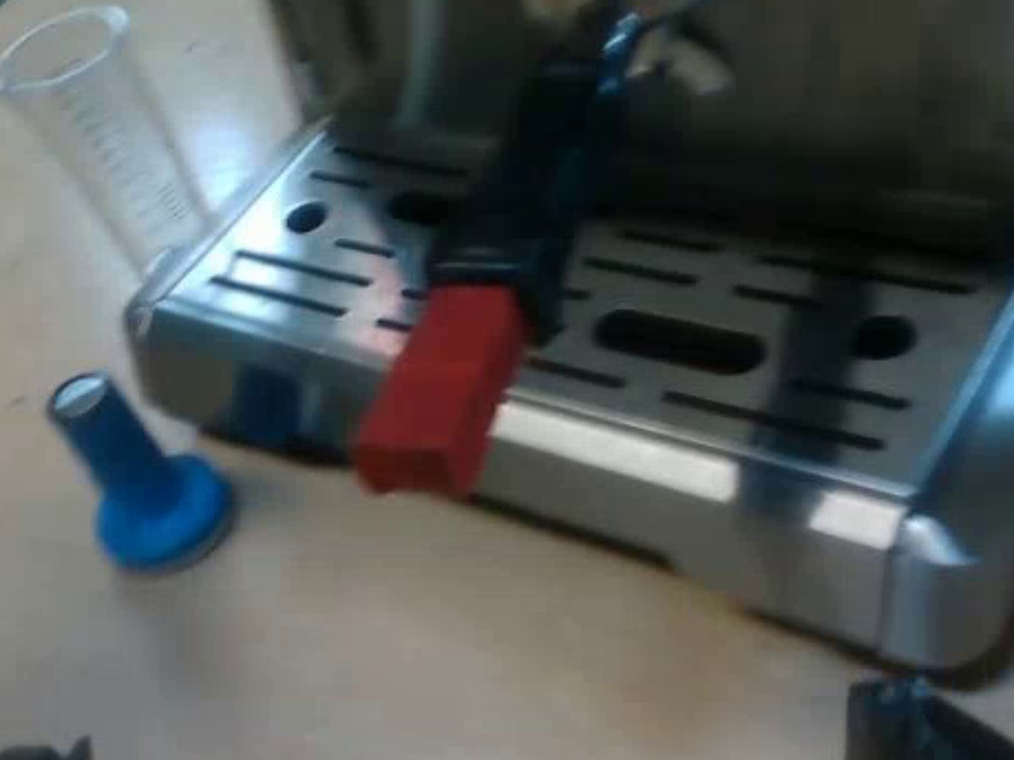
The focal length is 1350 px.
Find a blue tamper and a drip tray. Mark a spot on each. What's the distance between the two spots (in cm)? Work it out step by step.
Blue tamper: at (140, 484), depth ≈ 47.0 cm
Drip tray: at (953, 551), depth ≈ 34.0 cm
Difference across the image ≈ 23.4 cm
Depth difference = 47.0 − 34.0 = 13.0 cm
Straight-line distance = √(difference across the image² + depth difference²) = √(23.4² + 13.0²) = 26.8 cm
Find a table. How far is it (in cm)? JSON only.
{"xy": [445, 708], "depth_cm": 41.5}
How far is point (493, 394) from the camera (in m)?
0.28
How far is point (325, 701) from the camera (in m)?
0.43
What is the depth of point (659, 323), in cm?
42.0
